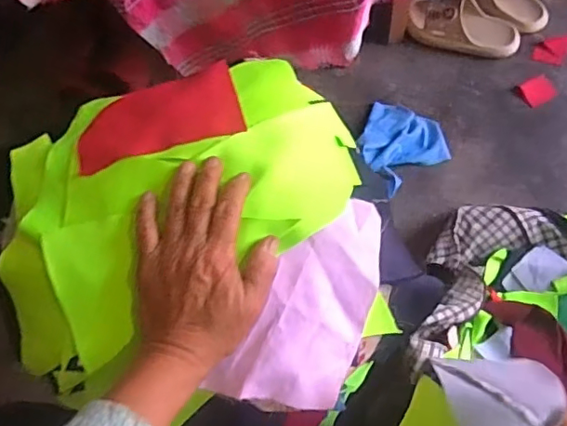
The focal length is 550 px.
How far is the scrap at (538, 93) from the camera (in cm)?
101.8
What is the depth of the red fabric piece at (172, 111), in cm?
48.1
